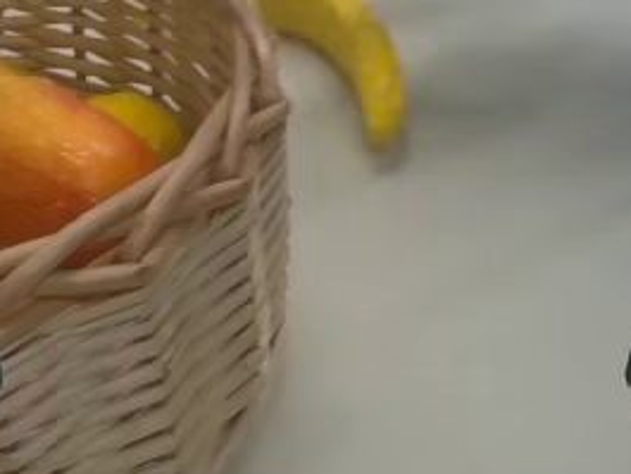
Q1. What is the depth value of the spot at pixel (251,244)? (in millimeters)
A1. Approximately 208 millimeters.

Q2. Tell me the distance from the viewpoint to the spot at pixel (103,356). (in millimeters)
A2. Approximately 181 millimeters.

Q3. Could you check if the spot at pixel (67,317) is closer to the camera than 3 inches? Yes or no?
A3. No.

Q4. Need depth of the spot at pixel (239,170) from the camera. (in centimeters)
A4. Approximately 18.9 centimeters.

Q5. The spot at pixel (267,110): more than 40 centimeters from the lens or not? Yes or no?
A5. No.

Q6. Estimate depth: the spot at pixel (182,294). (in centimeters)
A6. Approximately 19.5 centimeters.

